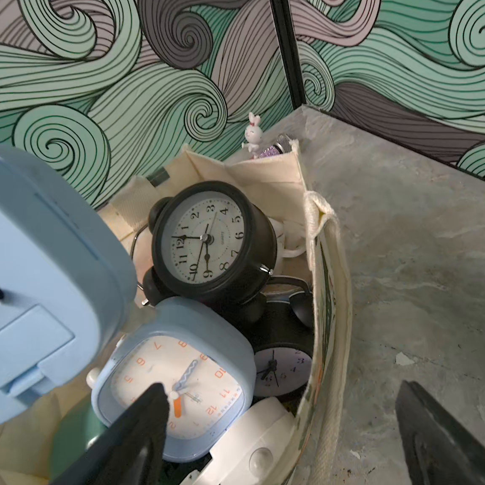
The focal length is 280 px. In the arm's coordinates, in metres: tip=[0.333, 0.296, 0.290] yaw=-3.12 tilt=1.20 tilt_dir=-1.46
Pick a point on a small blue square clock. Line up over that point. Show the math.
Small blue square clock: pixel (180, 381)
Spot straight below the gripper: (336, 474)
Error right in the picture ≈ -0.084 m
Error up in the picture ≈ 0.033 m
Picture right, in the arm's axes = (cos(yaw), sin(yaw)) = (cos(-3.12), sin(-3.12)) = (-1.000, -0.022)
Picture up, in the arm's axes = (-sin(yaw), cos(yaw)) = (0.022, -1.000)
Move = error right × picture right + error up × picture up = -0.084 × (-1.000, -0.022) + 0.033 × (0.022, -1.000) = (0.085, -0.031) m
Goal = tip + move = (0.333, 0.296) + (0.085, -0.031) = (0.418, 0.265) m
Distance to move = √(0.085² + (-0.031)²) = 0.090 m
Lined up before moving (within 0.02 m)? 0.090 ≥ 0.02, so no
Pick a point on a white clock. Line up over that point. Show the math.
White clock: pixel (250, 442)
Spot straight below the gripper: (336, 474)
Error right in the picture ≈ -0.038 m
Error up in the picture ≈ 0.002 m
Picture right, in the arm's axes = (cos(yaw), sin(yaw)) = (cos(-3.12), sin(-3.12)) = (-1.000, -0.022)
Picture up, in the arm's axes = (-sin(yaw), cos(yaw)) = (0.022, -1.000)
Move = error right × picture right + error up × picture up = -0.038 × (-1.000, -0.022) + 0.002 × (0.022, -1.000) = (0.038, -0.001) m
Goal = tip + move = (0.333, 0.296) + (0.038, -0.001) = (0.371, 0.295) m
Distance to move = √(0.038² + (-0.001)²) = 0.038 m
Lined up before moving (within 0.02 m)? 0.038 ≥ 0.02, so no
